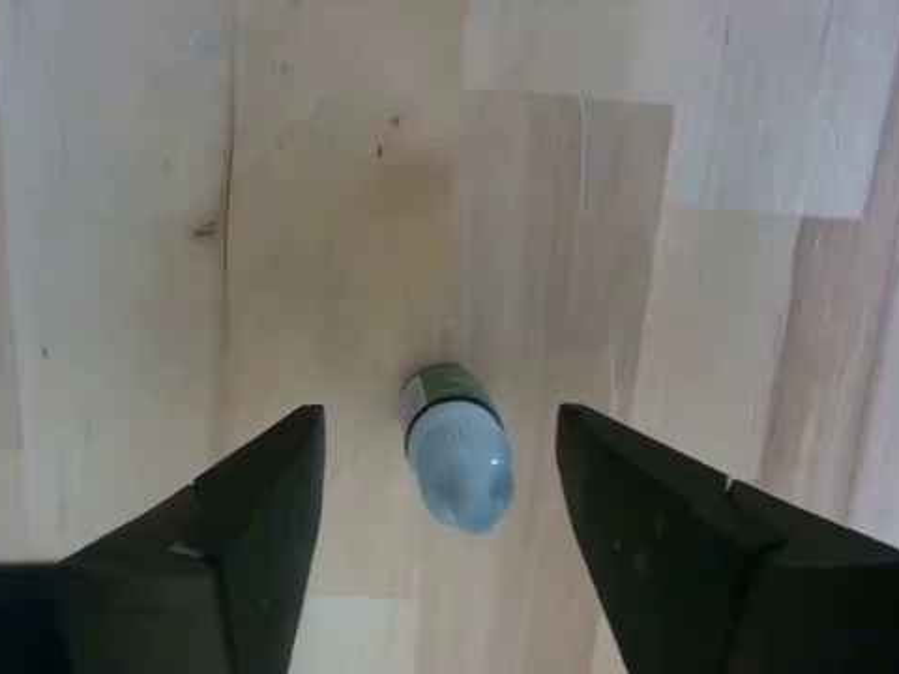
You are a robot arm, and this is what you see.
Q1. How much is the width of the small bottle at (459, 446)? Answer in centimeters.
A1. 1.7 centimeters

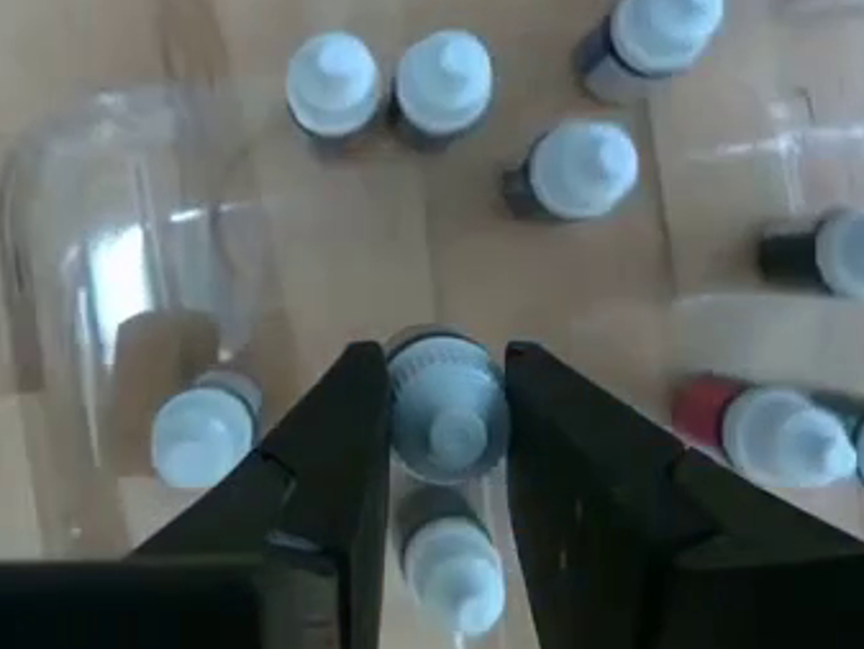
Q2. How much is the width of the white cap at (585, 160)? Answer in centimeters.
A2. 2.0 centimeters

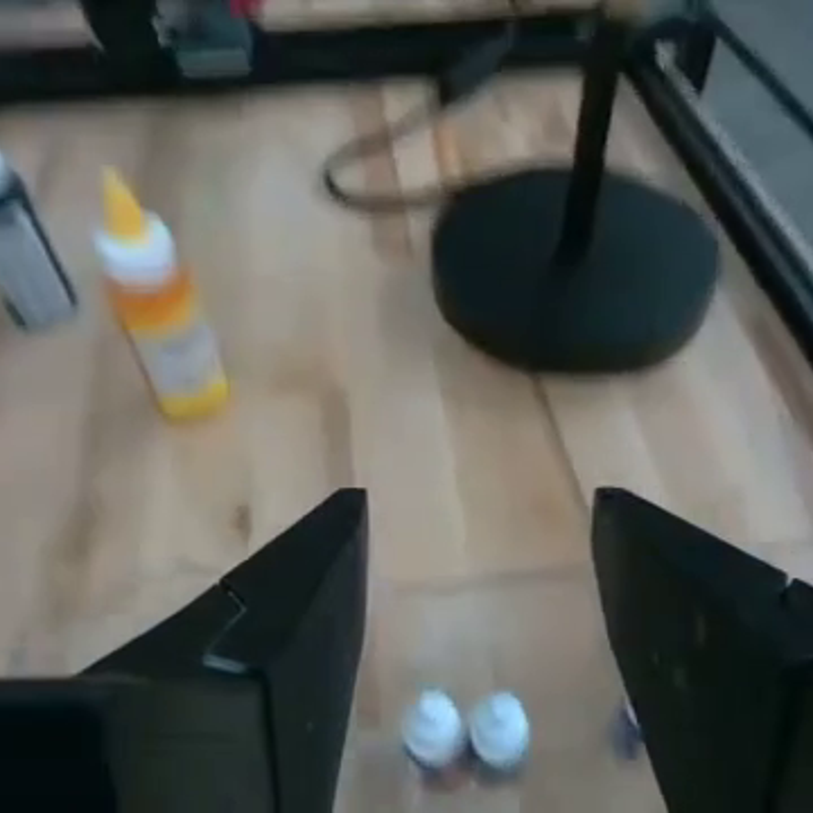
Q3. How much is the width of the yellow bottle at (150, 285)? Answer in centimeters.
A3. 3.1 centimeters

